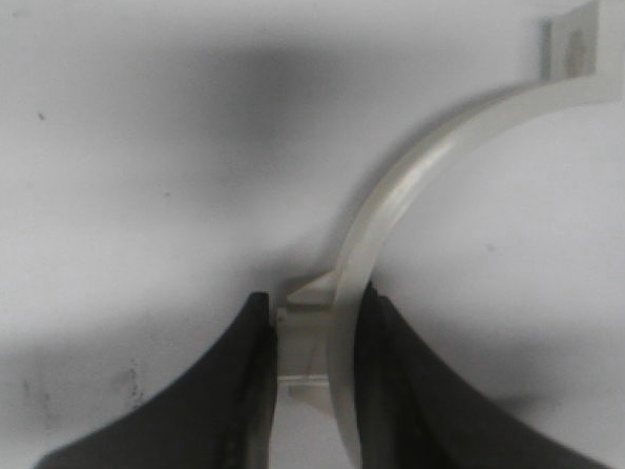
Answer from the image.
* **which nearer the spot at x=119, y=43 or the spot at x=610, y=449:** The spot at x=119, y=43
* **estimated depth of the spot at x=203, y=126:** 12 cm
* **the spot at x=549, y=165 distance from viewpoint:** 13 cm
